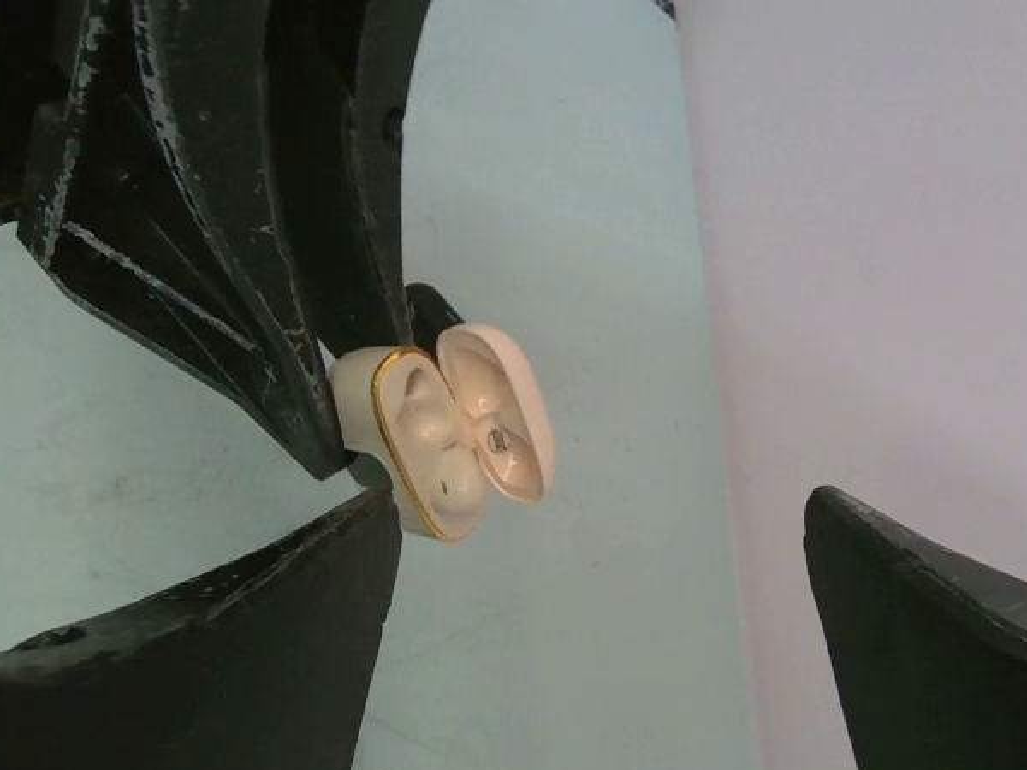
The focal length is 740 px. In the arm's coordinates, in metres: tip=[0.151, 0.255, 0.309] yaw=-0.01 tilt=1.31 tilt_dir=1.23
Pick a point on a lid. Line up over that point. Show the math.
Lid: at (486, 368)
Where the gripper would land: (441, 521)
Gap right in the image ≈ 0.001 m
Gap up in the image ≈ 0.036 m
Image right, in the arm's axes = (cos(yaw), sin(yaw)) = (cos(-0.01), sin(-0.01)) = (1.000, -0.010)
Image up, in the arm's axes = (-sin(yaw), cos(yaw)) = (0.010, 1.000)
Move = gap right × image right + gap up × image up = 0.001 × (1.000, -0.010) + 0.036 × (0.010, 1.000) = (0.001, 0.036) m
New position = tip + move = (0.151, 0.255) + (0.001, 0.036) = (0.152, 0.291) m
Length of the move = √(0.001² + 0.036²) = 0.036 m
Lined up already (within 0.02 m)? 0.036 ≥ 0.02, so no
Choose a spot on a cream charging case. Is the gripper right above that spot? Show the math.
Cream charging case: at (447, 418)
Where the gripper would land: (441, 521)
Gap right in the image ≈ -0.003 m
Gap up in the image ≈ 0.024 m
Image right, in the arm's axes = (cos(yaw), sin(yaw)) = (cos(-0.01), sin(-0.01)) = (1.000, -0.010)
Image up, in the arm's axes = (-sin(yaw), cos(yaw)) = (0.010, 1.000)
Move = gap right × image right + gap up × image up = -0.003 × (1.000, -0.010) + 0.024 × (0.010, 1.000) = (-0.003, 0.024) m
New position = tip + move = (0.151, 0.255) + (-0.003, 0.024) = (0.148, 0.279) m
Length of the move = √((-0.003)² + 0.024²) = 0.024 m
Lined up (within 0.02 m)? 0.024 ≥ 0.02, so no
